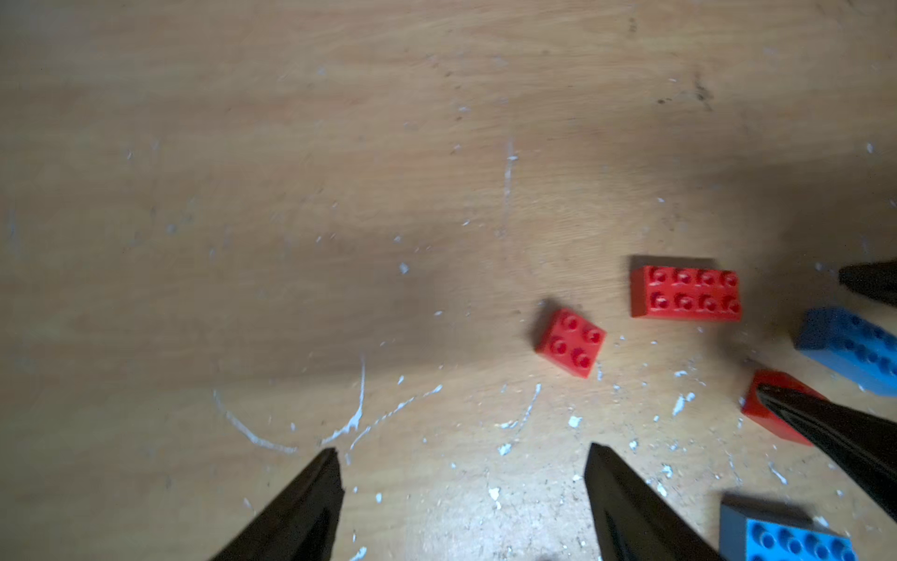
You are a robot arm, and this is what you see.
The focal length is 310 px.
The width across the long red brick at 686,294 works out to 1.3 inches.
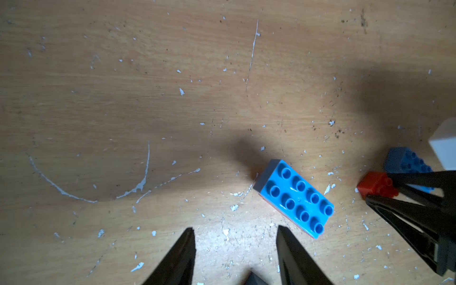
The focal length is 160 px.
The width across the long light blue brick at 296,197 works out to 1.5 inches.
